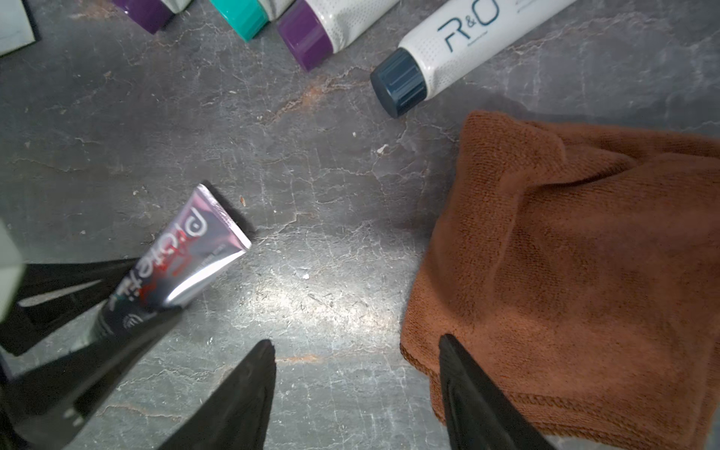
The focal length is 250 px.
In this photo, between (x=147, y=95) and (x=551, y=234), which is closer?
(x=551, y=234)

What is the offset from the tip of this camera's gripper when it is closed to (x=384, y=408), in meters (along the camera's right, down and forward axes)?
(0.020, 0.072, 0.081)

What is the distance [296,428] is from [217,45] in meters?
0.258

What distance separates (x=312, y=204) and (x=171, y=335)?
14.9 cm

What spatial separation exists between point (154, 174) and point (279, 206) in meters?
0.098

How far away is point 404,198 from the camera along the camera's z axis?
160 mm

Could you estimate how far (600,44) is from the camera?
13.7 cm

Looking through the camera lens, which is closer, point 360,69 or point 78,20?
point 360,69

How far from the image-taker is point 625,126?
0.132 metres

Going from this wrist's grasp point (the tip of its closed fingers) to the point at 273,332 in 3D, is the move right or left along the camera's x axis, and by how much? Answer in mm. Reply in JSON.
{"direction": "left", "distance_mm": 59}

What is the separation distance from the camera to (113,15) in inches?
6.95

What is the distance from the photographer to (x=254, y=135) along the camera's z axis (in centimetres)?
17.0

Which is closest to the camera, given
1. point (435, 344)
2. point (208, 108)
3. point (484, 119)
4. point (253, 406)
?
point (253, 406)

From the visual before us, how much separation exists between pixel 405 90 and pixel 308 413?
210 millimetres

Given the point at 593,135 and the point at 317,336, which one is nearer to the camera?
the point at 593,135

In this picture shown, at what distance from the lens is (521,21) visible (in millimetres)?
124

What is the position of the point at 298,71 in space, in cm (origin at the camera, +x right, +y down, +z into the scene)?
(-3.6, -8.8, 16.1)

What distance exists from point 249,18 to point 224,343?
0.202m

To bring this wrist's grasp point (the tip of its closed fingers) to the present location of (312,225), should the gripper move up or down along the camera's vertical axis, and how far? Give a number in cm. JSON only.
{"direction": "up", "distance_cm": 4.7}

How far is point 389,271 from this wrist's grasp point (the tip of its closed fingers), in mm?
77

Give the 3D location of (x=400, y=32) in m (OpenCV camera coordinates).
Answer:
(0.027, -0.105, 0.150)

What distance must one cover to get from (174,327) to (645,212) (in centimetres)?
29.3

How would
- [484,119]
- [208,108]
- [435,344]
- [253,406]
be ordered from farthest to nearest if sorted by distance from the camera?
[208,108] → [435,344] → [484,119] → [253,406]

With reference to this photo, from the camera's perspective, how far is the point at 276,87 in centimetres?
16.4

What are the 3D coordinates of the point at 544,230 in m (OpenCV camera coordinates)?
(0.100, 0.005, 0.133)

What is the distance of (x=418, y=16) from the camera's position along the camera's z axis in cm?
14.8

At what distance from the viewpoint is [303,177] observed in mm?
168
